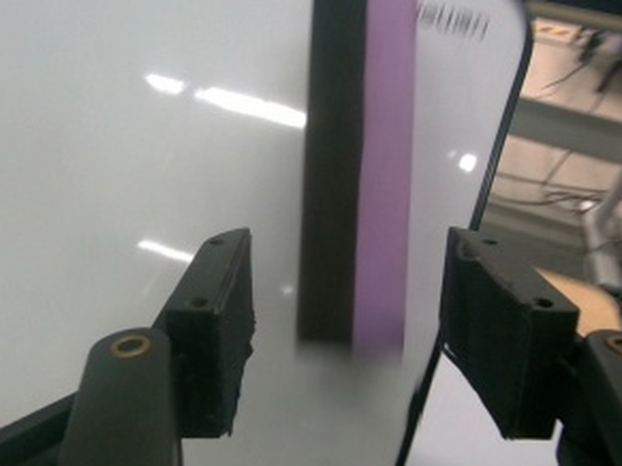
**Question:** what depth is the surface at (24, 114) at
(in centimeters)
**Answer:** Depth: 19.3 cm.

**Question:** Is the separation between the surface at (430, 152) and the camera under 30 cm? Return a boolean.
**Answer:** True

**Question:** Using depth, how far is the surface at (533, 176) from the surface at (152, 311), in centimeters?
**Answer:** Roughly 215.2 cm.

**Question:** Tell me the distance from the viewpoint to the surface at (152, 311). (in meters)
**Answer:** That's 0.177 m.

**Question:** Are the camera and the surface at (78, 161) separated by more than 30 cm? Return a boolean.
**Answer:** False

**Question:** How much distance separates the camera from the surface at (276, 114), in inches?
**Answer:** The camera is 6.9 in from the surface at (276, 114).

